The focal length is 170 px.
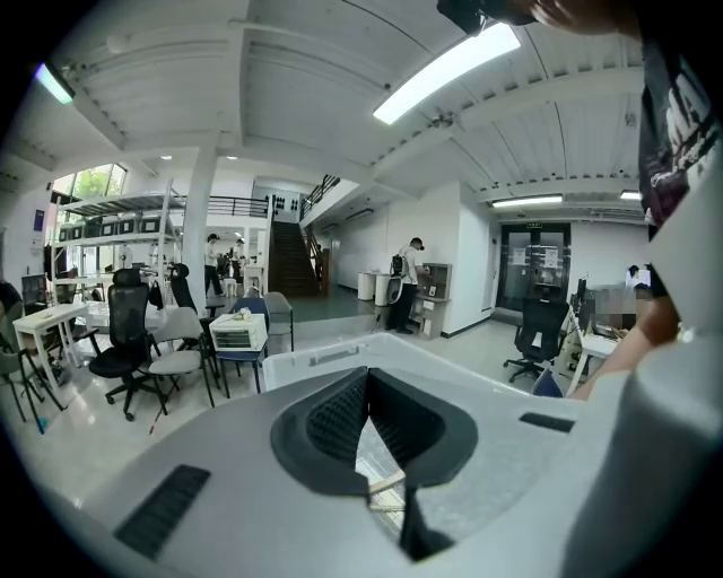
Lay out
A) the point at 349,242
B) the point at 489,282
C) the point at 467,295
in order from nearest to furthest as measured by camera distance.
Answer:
the point at 467,295, the point at 489,282, the point at 349,242

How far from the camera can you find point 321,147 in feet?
6.491

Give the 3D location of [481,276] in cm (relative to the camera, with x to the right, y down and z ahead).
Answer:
(255.6, -22.6, 324.2)

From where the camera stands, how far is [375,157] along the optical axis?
2197mm

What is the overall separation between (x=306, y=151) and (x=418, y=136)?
150.4cm

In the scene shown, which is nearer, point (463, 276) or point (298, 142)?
point (298, 142)

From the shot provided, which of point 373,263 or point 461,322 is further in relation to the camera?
point 373,263

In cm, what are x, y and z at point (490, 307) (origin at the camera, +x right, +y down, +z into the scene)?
(342.4, 56.9, 393.7)

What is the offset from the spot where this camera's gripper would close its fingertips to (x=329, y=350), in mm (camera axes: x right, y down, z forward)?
(-109, 140, 379)

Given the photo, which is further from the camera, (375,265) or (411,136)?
(375,265)

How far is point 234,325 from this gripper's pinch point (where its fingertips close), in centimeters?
148.1

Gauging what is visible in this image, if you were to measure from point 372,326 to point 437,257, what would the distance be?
1.712 meters

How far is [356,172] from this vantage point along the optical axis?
7.918 ft

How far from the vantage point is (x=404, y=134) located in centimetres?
163.4

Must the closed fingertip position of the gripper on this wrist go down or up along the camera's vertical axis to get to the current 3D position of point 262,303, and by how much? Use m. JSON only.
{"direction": "down", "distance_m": 0.108}

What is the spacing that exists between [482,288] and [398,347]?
3.805 meters

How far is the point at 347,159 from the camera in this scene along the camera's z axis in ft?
7.501

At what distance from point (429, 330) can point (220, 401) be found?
9.265ft

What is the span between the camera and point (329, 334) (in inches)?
103.91

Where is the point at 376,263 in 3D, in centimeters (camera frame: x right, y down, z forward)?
(34.5, -57.9, 425.4)

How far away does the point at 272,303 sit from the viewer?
6.215 ft

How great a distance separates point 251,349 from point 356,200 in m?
3.884

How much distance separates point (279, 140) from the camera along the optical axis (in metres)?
1.740

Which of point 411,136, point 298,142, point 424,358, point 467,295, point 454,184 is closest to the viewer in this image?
point 424,358

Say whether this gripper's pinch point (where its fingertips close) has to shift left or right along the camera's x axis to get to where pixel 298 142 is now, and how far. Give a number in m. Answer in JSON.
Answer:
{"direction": "left", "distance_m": 0.885}

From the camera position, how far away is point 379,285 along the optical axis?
11.329 feet

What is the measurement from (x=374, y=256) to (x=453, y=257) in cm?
210.8
